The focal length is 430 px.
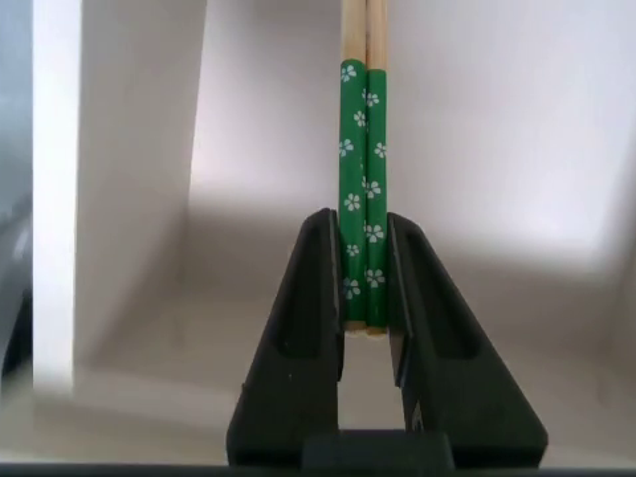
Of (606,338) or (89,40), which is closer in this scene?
(89,40)

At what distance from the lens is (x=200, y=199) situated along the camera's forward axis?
0.334 metres

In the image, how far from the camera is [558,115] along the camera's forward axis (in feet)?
1.012

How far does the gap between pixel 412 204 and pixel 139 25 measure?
8.24 inches

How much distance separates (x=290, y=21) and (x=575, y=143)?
22.4cm

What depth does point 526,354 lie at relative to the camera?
0.311 metres

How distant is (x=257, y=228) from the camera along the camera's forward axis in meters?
0.340

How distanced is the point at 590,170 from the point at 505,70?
0.098 m

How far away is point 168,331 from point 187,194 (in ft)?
0.347

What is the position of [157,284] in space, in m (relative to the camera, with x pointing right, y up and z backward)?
(-0.109, -0.031, -0.295)

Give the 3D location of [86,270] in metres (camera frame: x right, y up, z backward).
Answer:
(-0.109, -0.015, -0.207)

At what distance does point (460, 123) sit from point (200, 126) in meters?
0.190

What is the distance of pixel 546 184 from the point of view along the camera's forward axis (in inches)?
12.67

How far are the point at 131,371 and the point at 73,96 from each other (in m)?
0.143

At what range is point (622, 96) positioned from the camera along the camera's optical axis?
0.296m

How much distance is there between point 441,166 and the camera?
0.320 m

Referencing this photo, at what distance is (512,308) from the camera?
0.342 m

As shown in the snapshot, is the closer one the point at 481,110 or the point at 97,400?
the point at 97,400

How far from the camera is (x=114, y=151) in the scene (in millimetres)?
213

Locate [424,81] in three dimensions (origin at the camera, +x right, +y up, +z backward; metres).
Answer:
(0.076, 0.111, -0.304)
